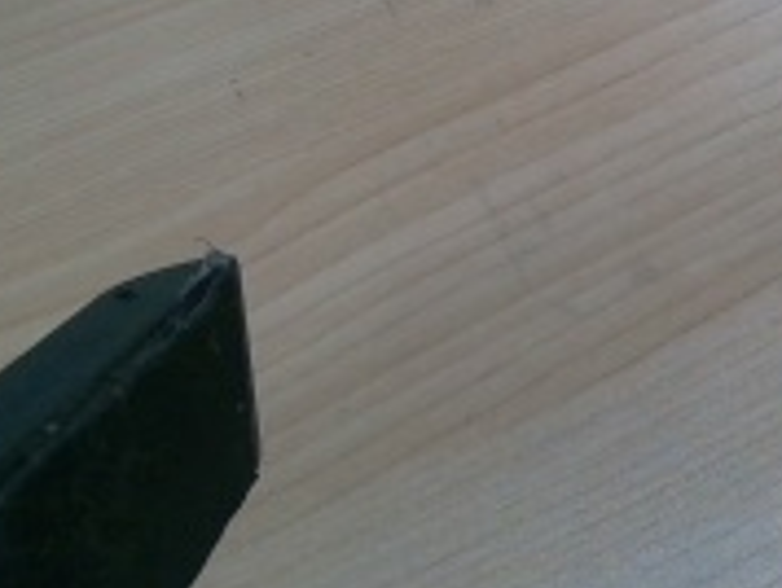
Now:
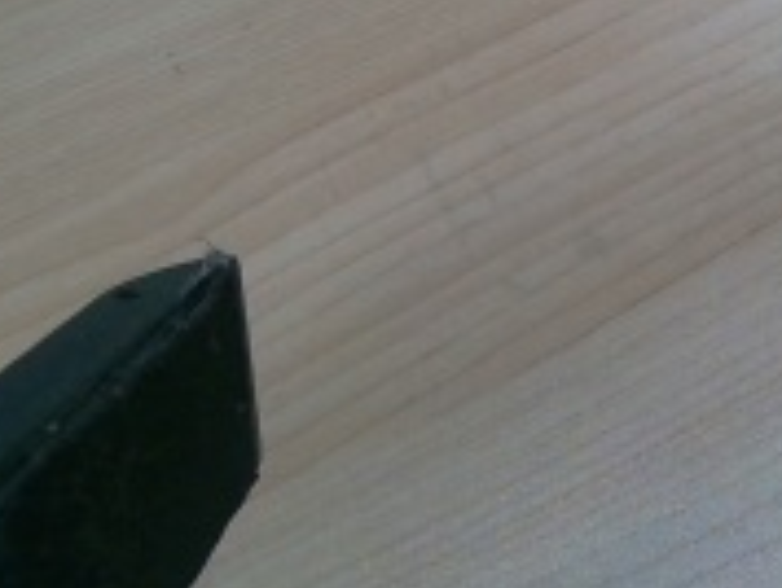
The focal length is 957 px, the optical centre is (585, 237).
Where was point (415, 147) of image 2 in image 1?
[471, 174]
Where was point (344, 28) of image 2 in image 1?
[402, 59]
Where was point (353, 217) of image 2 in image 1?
[412, 240]
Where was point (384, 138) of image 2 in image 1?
[441, 165]
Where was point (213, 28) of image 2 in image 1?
[274, 56]
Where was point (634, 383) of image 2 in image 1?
[686, 406]
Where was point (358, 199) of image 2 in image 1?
[416, 224]
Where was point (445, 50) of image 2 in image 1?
[500, 83]
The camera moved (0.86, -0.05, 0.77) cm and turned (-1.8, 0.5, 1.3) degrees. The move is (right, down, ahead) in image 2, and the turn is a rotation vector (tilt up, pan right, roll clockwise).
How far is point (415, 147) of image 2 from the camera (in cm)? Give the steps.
Match in image 1: (471, 174)
Lens distortion: small
With the camera's turn undone = (471, 174) rotated by (1.8, -0.5, -1.3) degrees = (460, 146)
Shift in x = 460 − 415 = 45 px
Pixels from centre = 460 − 585 = -125 px
Depth = (focal length × move right − pixels from centre × move ahead) ÷ shift = (957 × 0.86 − (-125) × 0.77) ÷ 45 = (823.02 − (-96.25)) ÷ 45 = 919.27 ÷ 45 = 20.4 cm
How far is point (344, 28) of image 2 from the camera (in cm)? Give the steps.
Match in image 1: (402, 59)
Lens distortion: small
With the camera's turn undone = (402, 59) rotated by (1.8, -0.5, -1.3) degrees = (388, 32)
Shift in x = 388 − 344 = 44 px
Pixels from centre = 388 − 585 = -197 px
Depth = (focal length × move right − pixels from centre × move ahead) ÷ shift = (957 × 0.86 − (-197) × 0.77) ÷ 44 = (823.02 − (-151.69)) ÷ 44 = 974.71 ÷ 44 = 22.2 cm
